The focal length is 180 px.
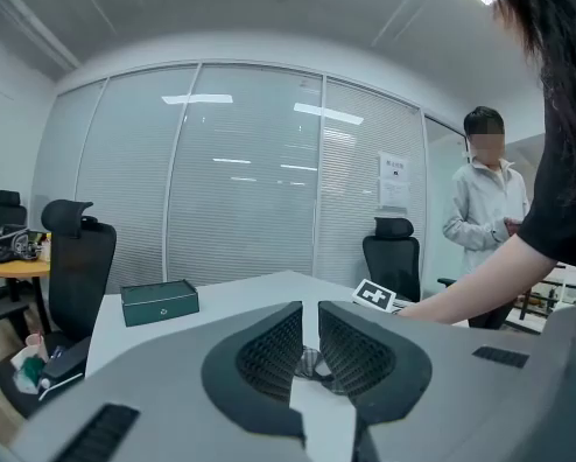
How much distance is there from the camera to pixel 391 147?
49.30 inches

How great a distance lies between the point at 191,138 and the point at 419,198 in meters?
1.91

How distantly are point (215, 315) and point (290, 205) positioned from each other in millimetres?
834

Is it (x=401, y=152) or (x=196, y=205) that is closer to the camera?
(x=196, y=205)

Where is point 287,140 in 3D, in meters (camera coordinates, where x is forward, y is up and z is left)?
(1.156, 0.640, 0.014)

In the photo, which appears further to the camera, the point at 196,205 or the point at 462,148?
the point at 462,148

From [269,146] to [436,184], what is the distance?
1601 millimetres

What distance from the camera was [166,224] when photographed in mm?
1096

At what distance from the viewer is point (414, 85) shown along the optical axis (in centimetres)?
124.8

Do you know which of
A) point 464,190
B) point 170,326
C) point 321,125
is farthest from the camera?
point 321,125

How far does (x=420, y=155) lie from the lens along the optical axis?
4.241ft

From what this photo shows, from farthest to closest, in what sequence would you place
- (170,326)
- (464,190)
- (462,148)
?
(462,148), (464,190), (170,326)

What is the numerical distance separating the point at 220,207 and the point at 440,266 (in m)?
2.05

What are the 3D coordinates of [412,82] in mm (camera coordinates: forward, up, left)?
(1242, 1615, -1311)

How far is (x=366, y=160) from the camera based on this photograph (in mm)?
1234

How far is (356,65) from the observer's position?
3.840ft

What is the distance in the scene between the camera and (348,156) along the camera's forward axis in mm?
1214

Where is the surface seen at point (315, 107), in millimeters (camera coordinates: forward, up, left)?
(1161, 949, -193)

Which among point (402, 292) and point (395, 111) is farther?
point (395, 111)

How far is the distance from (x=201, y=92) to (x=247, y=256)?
126.7 centimetres

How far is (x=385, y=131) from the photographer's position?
4.061ft

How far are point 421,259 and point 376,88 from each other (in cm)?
166.3

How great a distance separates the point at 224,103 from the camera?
3.548 ft
